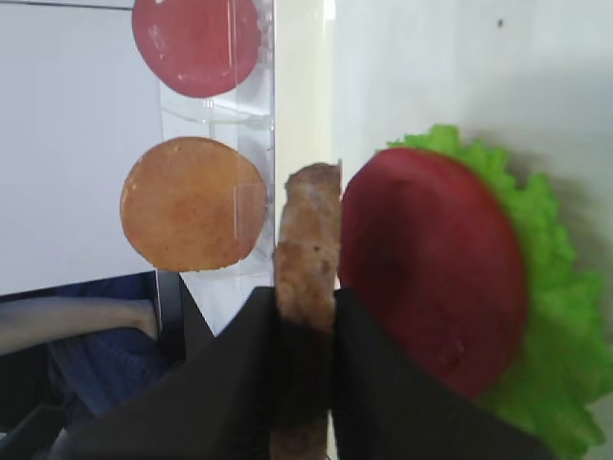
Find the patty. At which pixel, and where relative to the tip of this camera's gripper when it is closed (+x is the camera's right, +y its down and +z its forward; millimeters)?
[306,229], offset (0, -22, -18)

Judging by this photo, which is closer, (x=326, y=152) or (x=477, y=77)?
(x=477, y=77)

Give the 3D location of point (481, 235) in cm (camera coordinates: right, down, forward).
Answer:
(4.4, 0.5, 12.1)

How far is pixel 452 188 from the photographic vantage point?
0.419 feet

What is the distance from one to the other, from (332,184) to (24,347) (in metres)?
0.834

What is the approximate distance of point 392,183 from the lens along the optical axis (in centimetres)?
15.0

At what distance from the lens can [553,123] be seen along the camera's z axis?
0.131 m

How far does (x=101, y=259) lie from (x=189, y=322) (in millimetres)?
166

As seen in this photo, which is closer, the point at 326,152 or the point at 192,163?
the point at 326,152

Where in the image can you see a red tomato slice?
(432, 267)

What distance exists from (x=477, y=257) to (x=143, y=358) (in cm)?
75.0

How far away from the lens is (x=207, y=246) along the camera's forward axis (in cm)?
32.2

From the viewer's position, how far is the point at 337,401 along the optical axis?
100 millimetres

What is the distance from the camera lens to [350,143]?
0.227m

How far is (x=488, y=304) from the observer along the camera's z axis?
12.4cm

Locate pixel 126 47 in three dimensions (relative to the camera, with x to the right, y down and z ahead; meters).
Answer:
(-0.257, -0.238, 0.666)

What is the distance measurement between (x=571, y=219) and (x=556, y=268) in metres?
0.023

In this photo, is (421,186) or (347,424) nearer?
(347,424)

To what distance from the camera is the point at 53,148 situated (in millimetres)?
654
